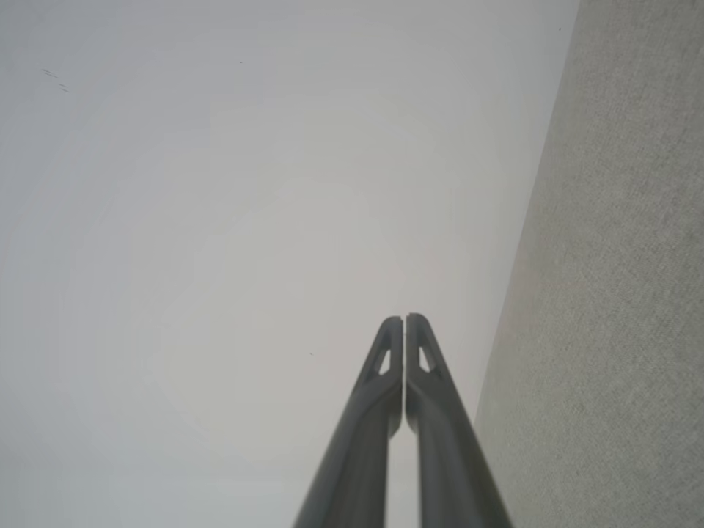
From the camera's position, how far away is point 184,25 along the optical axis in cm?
46.5

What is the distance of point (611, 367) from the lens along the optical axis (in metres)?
0.201

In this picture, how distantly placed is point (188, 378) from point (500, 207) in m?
0.642

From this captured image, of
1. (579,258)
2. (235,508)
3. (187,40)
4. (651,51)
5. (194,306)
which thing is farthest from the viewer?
(235,508)

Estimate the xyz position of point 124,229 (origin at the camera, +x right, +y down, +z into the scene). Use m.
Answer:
(-0.341, -0.053, 0.588)

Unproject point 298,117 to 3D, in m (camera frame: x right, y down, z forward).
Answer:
(-0.073, -0.201, 0.511)

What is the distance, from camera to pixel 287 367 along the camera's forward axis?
0.695 m

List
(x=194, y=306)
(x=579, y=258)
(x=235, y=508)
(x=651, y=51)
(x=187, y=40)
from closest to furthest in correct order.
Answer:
(x=651, y=51), (x=579, y=258), (x=187, y=40), (x=194, y=306), (x=235, y=508)

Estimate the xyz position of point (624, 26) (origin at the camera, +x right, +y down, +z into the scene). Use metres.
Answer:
(0.170, -0.151, 0.204)

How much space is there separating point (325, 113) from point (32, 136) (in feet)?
1.312

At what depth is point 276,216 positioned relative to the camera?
0.571m

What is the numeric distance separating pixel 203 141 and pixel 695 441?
1.912 ft

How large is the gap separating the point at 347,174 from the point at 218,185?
0.189 meters

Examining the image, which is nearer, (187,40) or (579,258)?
(579,258)

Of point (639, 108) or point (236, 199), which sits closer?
point (639, 108)

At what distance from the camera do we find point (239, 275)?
24.34 inches

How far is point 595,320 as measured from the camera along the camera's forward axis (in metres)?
0.218

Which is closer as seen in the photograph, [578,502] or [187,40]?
[578,502]

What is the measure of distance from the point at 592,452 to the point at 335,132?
0.462 meters

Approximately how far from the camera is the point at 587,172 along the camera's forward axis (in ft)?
0.783

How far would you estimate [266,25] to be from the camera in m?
0.464

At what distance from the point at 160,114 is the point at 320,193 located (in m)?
0.231

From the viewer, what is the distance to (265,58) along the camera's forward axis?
0.480 metres
